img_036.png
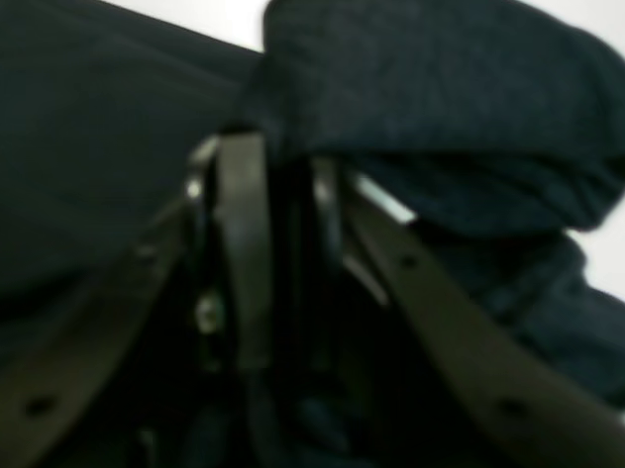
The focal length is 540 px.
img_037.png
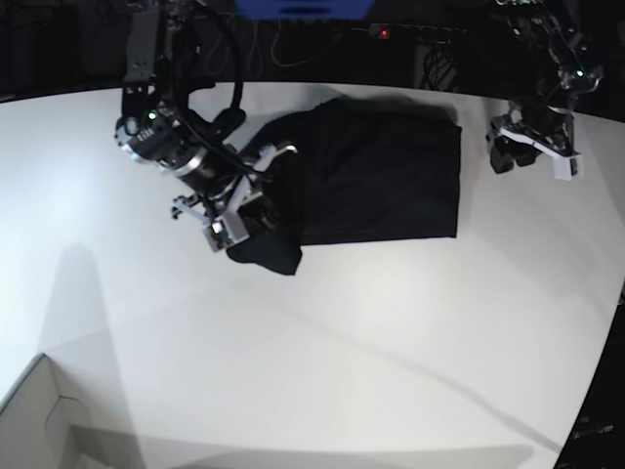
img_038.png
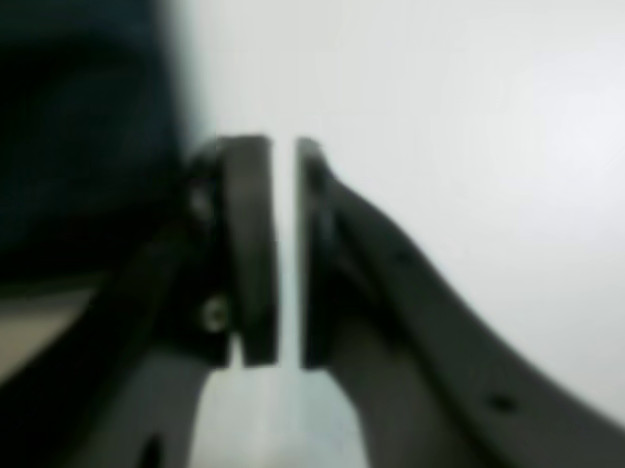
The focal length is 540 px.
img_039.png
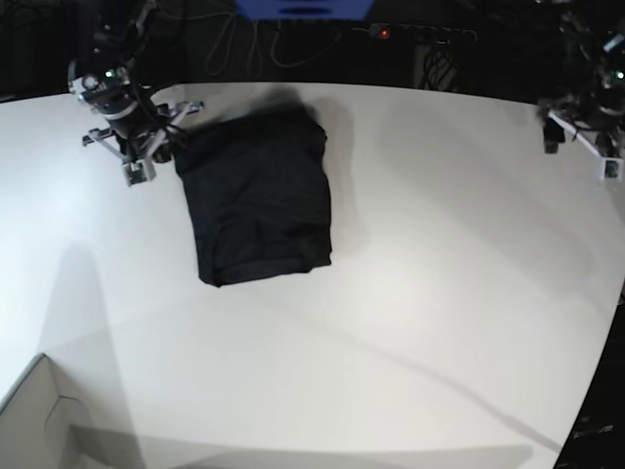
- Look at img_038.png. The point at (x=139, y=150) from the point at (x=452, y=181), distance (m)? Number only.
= 0.083
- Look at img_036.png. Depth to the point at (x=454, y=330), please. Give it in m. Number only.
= 0.071
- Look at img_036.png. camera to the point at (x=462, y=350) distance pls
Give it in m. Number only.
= 0.067
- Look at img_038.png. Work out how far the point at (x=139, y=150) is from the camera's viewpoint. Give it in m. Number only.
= 0.136
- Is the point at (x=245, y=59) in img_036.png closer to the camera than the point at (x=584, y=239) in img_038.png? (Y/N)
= N
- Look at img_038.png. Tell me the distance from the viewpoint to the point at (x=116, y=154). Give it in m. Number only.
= 0.135
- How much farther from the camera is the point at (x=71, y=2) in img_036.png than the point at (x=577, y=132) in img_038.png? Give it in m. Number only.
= 0.105
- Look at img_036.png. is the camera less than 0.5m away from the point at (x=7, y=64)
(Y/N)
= Y
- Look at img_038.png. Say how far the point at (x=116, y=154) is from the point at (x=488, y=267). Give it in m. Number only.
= 0.103
